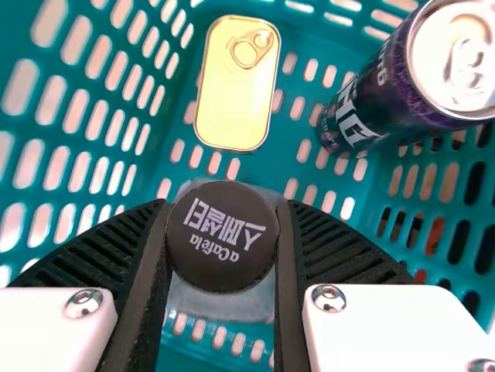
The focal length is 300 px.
longest extent of the tin seen at (x=243, y=44) = 10 centimetres
breadth of the tin seen at (x=243, y=44) = 6 centimetres
object width the round black cap = 4 centimetres
nearer the camera, the silver-topped can or the tin seen at (x=243, y=44) = the silver-topped can
